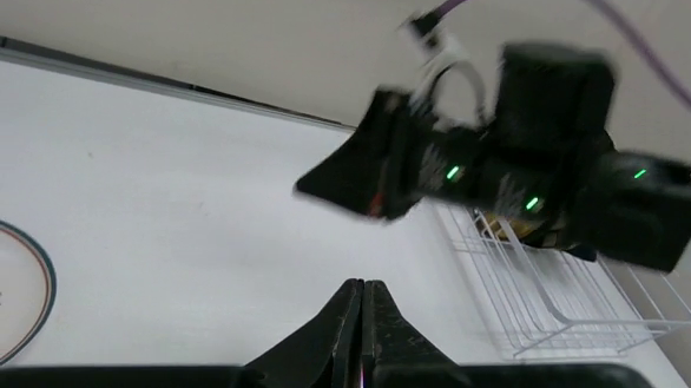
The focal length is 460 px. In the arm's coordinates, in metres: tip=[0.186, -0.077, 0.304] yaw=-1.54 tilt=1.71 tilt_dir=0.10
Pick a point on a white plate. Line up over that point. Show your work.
White plate: at (27, 271)
Where the gripper would land: below the picture
Gap right in the picture ≈ -0.199 m
Gap up in the picture ≈ 0.178 m
Picture right, in the arm's axes = (cos(yaw), sin(yaw)) = (cos(-1.54), sin(-1.54)) = (0.031, -1.000)
Picture up, in the arm's axes = (-sin(yaw), cos(yaw)) = (1.000, 0.031)
Move = gap right × picture right + gap up × picture up = -0.199 × (0.031, -1.000) + 0.178 × (1.000, 0.031) = (0.172, 0.205) m
Goal = tip + move = (0.186, -0.077) + (0.172, 0.205) = (0.358, 0.128) m
Distance to move = √(0.172² + 0.205²) = 0.268 m
Lined up before the move (within 0.02 m)? 0.268 ≥ 0.02, so no
